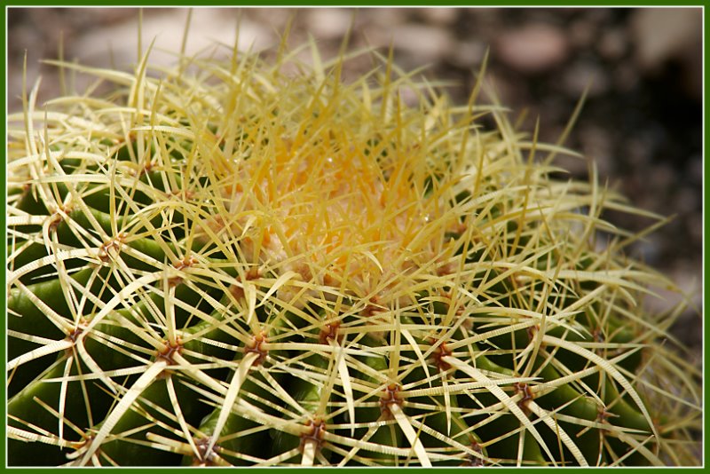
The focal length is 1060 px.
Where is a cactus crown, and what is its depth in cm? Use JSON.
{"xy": [321, 279], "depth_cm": 40.0}
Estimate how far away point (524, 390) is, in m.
0.404
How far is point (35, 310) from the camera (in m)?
0.403
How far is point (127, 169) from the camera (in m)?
0.422
